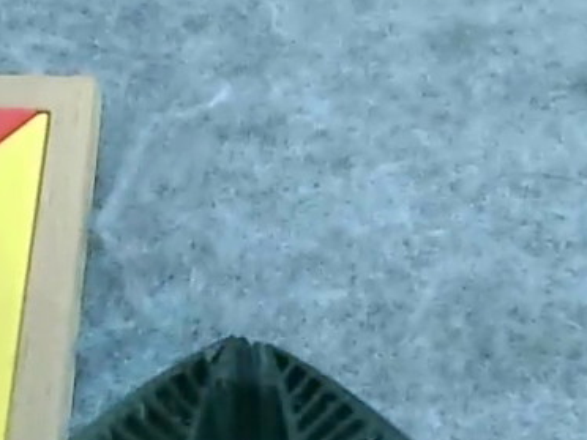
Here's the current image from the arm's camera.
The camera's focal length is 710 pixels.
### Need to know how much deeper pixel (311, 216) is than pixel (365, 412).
Just about 6.4 centimeters.

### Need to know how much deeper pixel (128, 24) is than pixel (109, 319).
Just about 3.1 centimeters.

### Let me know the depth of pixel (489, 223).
16.8 centimeters or so.

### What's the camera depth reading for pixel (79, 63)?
Maybe 18.3 centimeters.

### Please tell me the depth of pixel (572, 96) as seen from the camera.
The depth is 18.3 centimeters.

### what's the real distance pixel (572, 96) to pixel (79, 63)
It comes to 12.6 centimeters.

